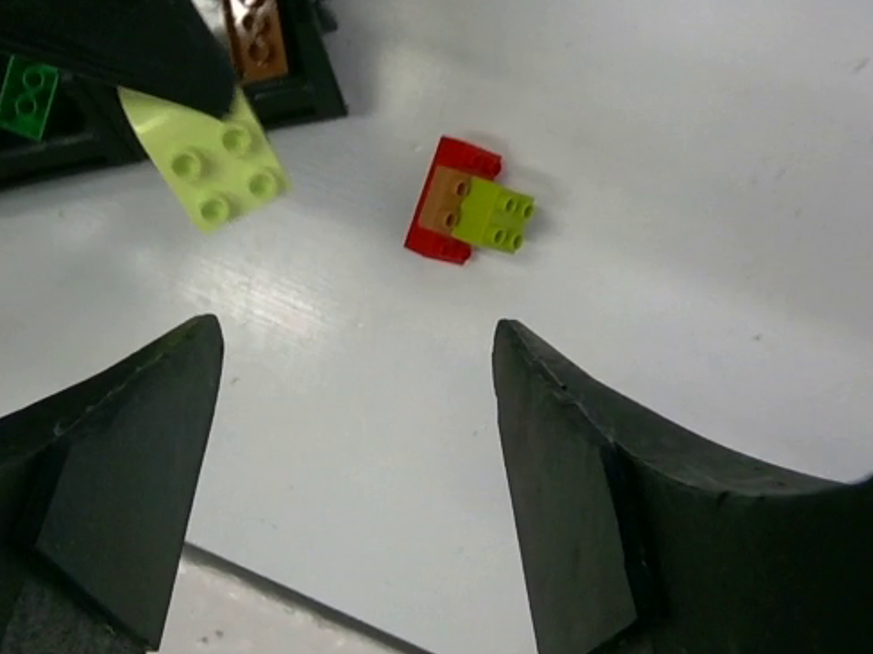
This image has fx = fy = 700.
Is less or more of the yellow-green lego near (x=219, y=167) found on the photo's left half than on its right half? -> more
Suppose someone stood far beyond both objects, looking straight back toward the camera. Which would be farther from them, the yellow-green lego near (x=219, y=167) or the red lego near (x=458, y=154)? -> the yellow-green lego
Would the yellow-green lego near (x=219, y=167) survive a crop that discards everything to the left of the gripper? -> no
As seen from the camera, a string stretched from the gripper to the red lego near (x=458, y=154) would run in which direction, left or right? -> right
